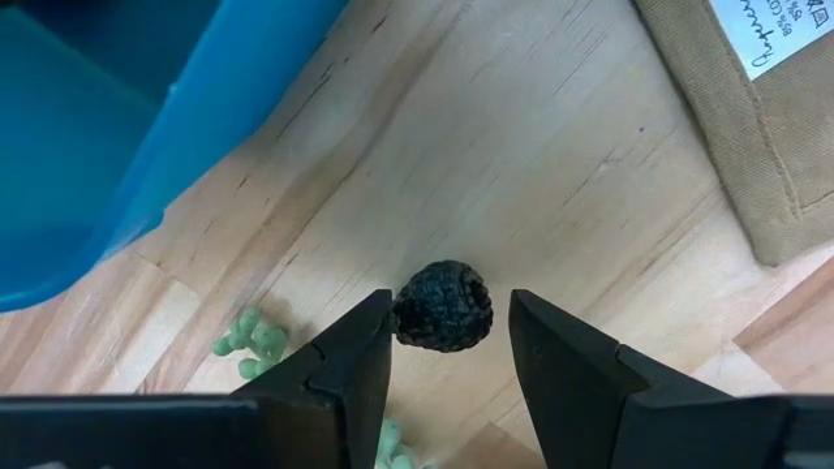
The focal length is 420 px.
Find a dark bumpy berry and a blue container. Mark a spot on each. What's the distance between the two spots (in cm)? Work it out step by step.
Dark bumpy berry: pixel (441, 304), depth ≈ 10.6 cm
Blue container: pixel (146, 80), depth ≈ 9.9 cm
Offset in the image plane ≈ 8.8 cm
Depth offset = 10.6 − 9.9 = 0.7 cm
Distance = √(offset in the image plane² + depth offset²) = √(8.8² + 0.7²) = 8.8 cm
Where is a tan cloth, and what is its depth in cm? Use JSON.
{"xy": [765, 117], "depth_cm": 10.6}
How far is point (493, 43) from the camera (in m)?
0.101
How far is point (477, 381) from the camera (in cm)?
13.3
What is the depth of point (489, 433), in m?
0.139
